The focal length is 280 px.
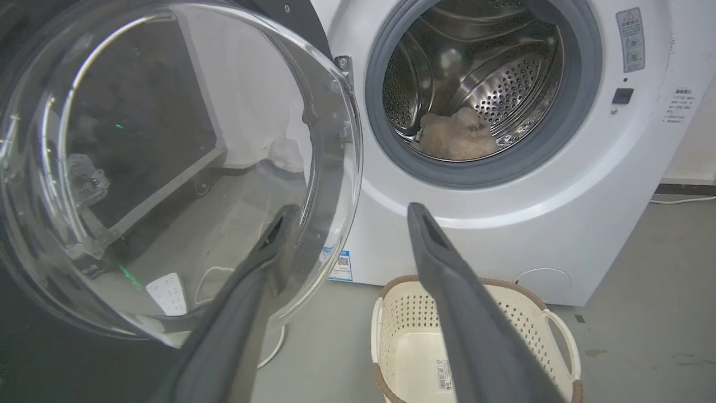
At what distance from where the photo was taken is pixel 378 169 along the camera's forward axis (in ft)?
1.698

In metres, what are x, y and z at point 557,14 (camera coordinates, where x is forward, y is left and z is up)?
(0.342, -0.263, 0.239)

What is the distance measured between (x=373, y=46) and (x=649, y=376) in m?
0.791

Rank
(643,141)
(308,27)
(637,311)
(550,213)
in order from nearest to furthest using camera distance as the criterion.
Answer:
(308,27), (643,141), (550,213), (637,311)

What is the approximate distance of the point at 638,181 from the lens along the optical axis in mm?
413

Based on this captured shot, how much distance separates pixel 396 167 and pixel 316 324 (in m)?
0.413

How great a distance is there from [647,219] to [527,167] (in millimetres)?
746

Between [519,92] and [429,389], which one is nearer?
[429,389]

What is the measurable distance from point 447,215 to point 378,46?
0.329 metres

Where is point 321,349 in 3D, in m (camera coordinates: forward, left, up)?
(0.587, 0.077, -0.334)

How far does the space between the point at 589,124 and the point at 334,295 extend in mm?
627

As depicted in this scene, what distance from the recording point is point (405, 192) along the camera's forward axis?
0.534 m

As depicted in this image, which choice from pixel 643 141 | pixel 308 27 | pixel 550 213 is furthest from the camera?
pixel 550 213

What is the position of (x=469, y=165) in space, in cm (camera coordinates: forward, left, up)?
(52.2, -21.6, 5.8)

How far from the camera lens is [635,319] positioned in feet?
1.894

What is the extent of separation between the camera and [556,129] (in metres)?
0.421

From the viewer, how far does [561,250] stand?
0.515m

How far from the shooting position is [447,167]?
530mm

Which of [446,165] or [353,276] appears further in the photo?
[353,276]

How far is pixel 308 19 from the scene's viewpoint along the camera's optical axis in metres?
0.312

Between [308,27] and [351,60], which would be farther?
[351,60]

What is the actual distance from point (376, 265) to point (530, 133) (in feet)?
1.350

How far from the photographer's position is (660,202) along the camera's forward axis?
0.886 meters
